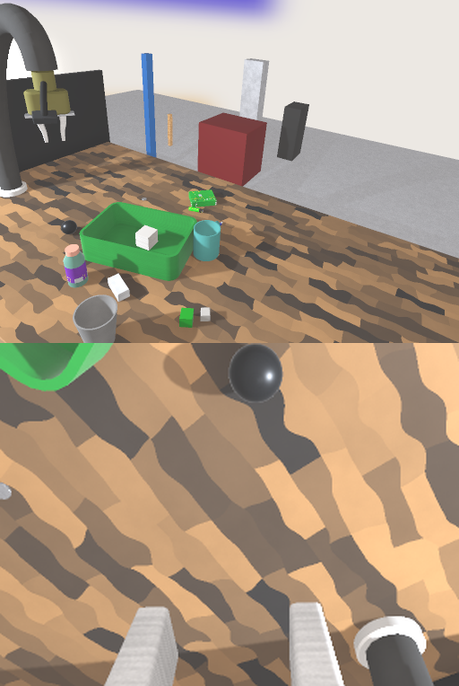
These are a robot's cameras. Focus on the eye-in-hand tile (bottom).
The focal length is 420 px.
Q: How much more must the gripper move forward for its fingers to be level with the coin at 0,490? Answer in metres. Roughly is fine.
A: Approx. 0.30 m
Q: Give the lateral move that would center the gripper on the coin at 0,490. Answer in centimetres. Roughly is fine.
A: 24 cm left
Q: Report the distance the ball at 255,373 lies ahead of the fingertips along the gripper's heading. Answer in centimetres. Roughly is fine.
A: Approx. 26 cm
